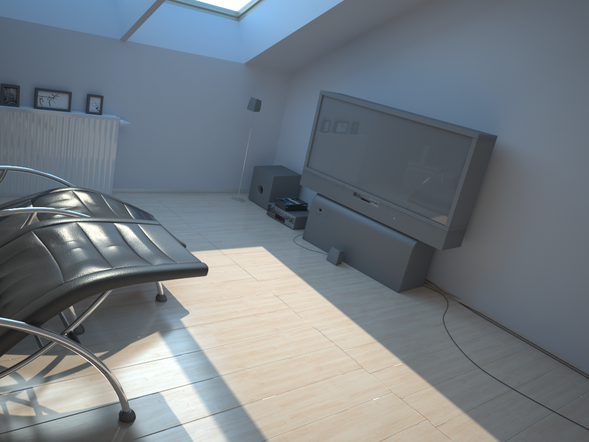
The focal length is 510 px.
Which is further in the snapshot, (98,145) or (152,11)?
(98,145)

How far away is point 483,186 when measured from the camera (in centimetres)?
422

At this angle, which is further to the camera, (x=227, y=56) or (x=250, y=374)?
(x=227, y=56)

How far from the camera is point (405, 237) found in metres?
4.31

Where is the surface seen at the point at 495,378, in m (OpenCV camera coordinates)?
(1.32, 1.03, 3.35)

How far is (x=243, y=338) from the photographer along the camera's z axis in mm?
3167

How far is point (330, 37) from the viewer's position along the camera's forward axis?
16.9ft

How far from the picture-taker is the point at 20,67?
4.35m

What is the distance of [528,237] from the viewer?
3.94 metres

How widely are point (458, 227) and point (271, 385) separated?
84.5 inches

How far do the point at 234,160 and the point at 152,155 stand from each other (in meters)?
1.03

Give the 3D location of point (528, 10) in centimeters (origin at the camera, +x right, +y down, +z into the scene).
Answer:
(178, -160, 388)

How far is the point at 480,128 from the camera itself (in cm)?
422

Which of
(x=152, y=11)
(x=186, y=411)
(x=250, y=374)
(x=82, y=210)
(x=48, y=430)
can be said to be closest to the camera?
(x=48, y=430)

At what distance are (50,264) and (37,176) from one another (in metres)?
2.81

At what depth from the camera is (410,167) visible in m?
4.24

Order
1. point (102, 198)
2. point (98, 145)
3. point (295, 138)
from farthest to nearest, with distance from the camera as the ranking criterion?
point (295, 138), point (98, 145), point (102, 198)

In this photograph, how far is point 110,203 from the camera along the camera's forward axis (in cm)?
352

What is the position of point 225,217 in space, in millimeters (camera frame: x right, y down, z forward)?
(-709, -39, 5264)

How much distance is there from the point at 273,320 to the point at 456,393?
1.24 m

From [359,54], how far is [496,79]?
1.59 meters

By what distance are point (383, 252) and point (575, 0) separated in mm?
2356

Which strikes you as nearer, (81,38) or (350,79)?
(81,38)
